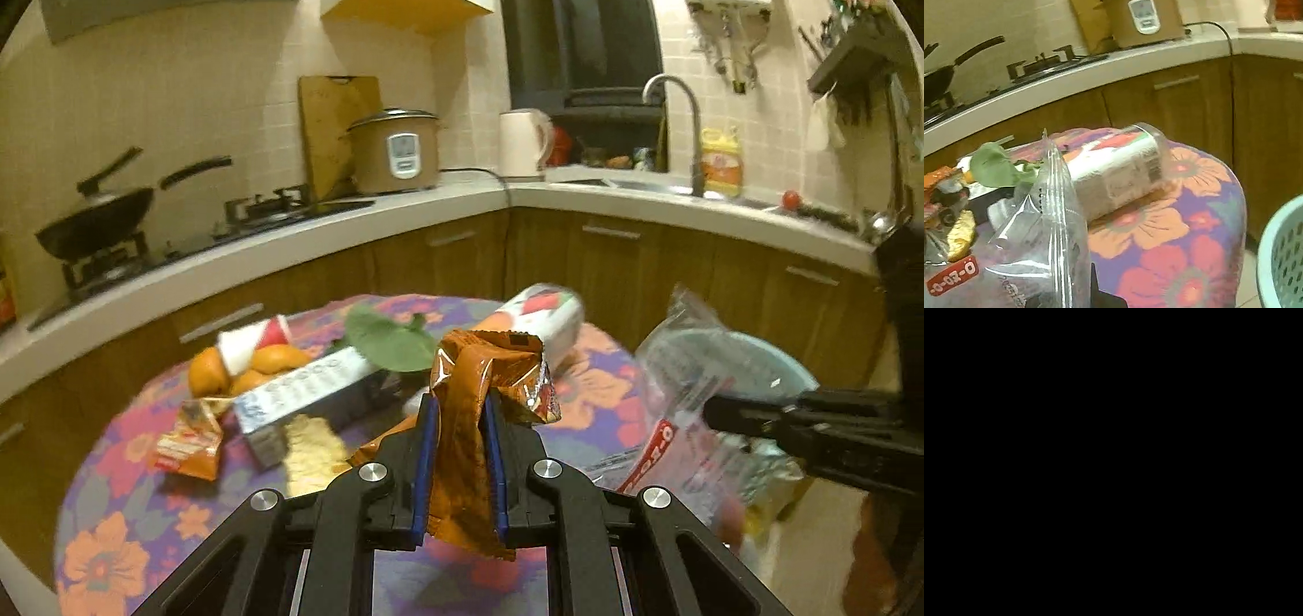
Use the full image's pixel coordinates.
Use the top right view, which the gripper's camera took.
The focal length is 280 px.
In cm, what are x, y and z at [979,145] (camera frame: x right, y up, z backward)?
(-29.9, 2.8, -58.9)

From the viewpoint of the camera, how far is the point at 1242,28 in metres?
0.877

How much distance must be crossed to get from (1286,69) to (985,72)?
1.065m

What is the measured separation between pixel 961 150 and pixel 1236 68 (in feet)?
2.469

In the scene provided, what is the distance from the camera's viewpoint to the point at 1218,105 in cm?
77.0

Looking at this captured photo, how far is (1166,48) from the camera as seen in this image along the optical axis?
666 millimetres

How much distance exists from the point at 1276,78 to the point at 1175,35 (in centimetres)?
38.2

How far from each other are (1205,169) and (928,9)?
120.8 centimetres

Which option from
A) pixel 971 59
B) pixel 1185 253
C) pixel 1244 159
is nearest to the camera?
pixel 1185 253

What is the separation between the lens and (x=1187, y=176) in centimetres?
29.5

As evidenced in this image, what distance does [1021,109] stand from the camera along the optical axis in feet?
1.952

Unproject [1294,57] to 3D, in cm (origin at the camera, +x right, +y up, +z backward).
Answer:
(44.1, 25.4, -56.0)

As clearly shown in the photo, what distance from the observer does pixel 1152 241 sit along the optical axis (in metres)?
0.222

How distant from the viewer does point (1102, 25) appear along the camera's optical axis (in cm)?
109.8

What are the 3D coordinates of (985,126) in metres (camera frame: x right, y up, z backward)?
(-0.277, 0.070, -0.577)

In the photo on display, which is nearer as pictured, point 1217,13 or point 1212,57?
point 1212,57

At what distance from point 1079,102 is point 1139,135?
0.408 m

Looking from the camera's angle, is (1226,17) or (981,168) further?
(1226,17)

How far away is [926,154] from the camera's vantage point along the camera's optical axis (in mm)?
542

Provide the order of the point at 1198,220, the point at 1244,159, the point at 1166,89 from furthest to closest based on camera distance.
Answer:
the point at 1244,159, the point at 1166,89, the point at 1198,220

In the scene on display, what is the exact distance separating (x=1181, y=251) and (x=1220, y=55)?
67.1cm

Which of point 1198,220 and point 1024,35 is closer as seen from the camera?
point 1198,220

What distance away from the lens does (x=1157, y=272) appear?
19.0cm
